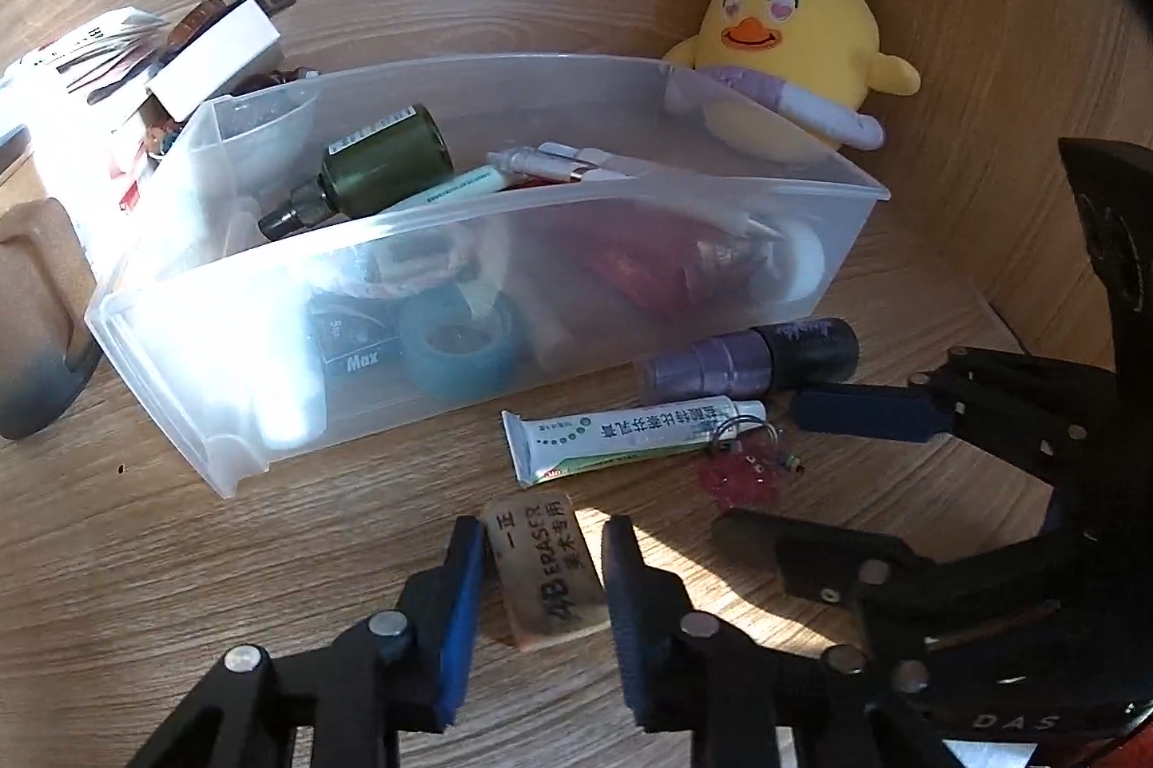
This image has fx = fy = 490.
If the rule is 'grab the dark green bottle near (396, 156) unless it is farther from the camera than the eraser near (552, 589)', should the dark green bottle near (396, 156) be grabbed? No.
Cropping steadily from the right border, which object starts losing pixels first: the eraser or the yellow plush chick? The yellow plush chick.
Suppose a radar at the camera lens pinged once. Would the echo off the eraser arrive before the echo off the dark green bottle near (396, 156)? Yes.
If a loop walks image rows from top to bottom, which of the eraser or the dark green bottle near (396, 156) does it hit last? The eraser.
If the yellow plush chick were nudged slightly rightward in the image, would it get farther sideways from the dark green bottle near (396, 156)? Yes.
